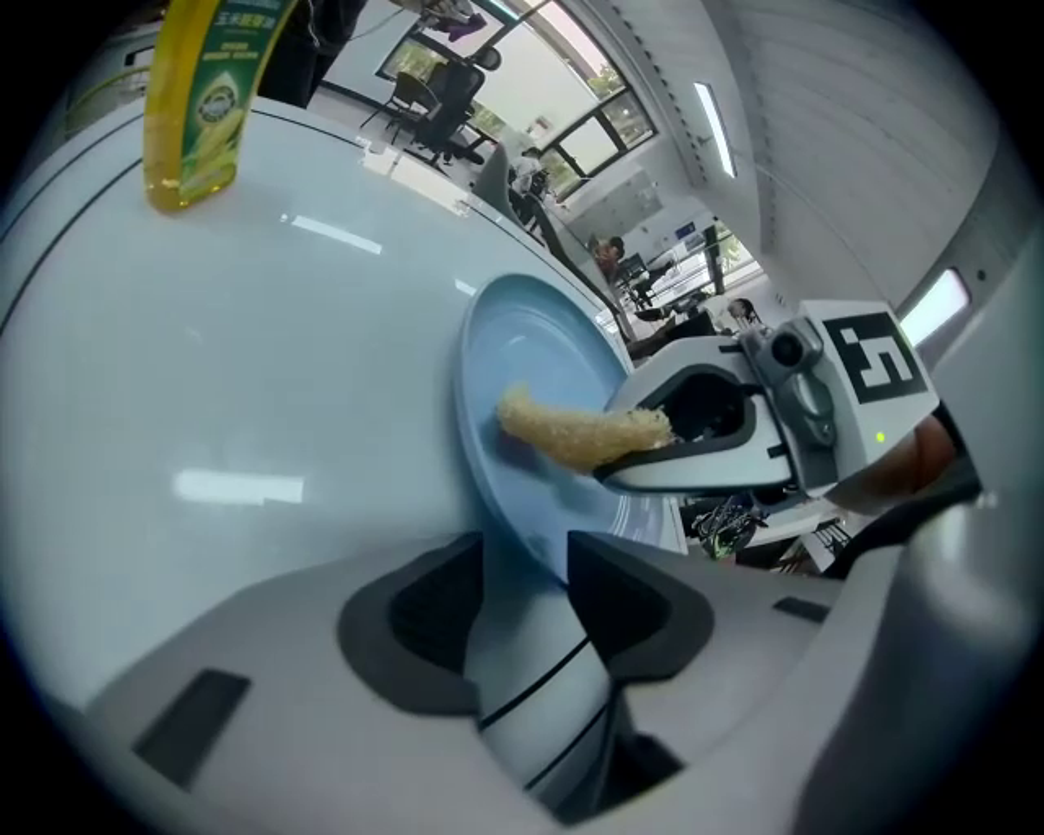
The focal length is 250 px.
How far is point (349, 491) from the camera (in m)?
0.08
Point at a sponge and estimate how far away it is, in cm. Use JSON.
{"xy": [581, 442], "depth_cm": 11.7}
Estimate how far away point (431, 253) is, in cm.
16.2
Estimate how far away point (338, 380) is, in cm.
9.2
